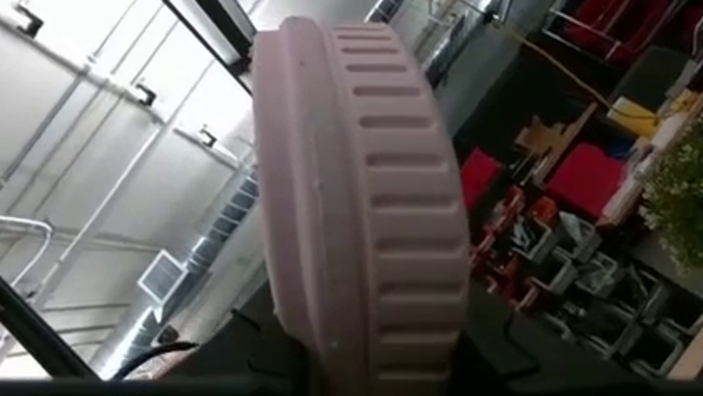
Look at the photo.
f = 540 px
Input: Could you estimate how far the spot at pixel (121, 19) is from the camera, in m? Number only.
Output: 2.44
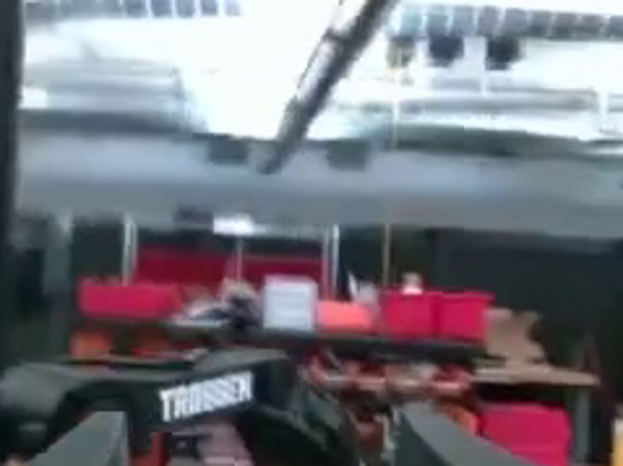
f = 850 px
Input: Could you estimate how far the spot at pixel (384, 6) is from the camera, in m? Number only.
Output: 2.90
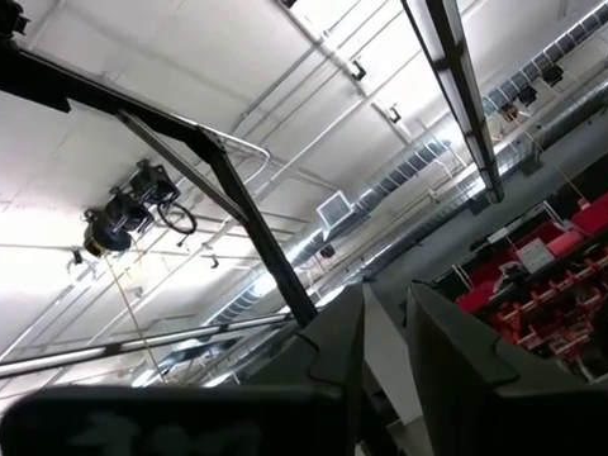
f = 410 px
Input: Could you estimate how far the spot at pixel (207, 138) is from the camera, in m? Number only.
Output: 0.87
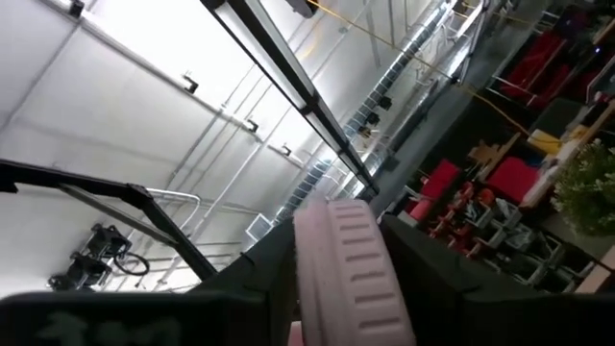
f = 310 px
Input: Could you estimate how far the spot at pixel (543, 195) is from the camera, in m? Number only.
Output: 1.93
